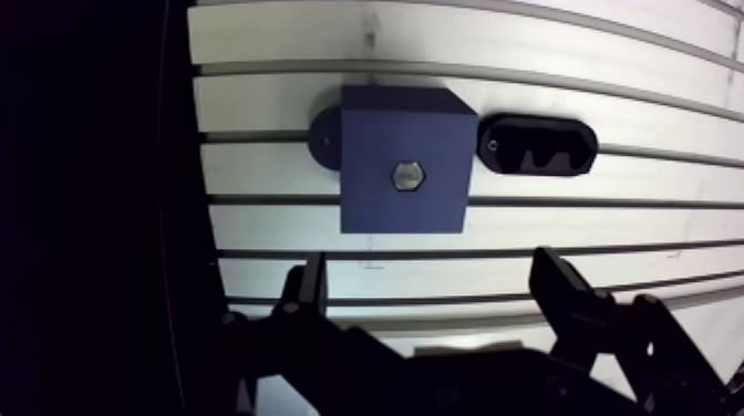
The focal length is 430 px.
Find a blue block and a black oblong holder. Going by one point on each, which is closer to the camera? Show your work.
Blue block: at (401, 177), depth ≈ 23.6 cm
Black oblong holder: at (536, 145), depth ≈ 27.2 cm
Compare the depths: 23.6 < 27.2
Answer: blue block
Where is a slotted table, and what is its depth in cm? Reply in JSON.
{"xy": [620, 221], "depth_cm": 34.1}
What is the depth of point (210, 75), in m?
0.273
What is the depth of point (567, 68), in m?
0.274
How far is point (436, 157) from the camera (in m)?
0.232
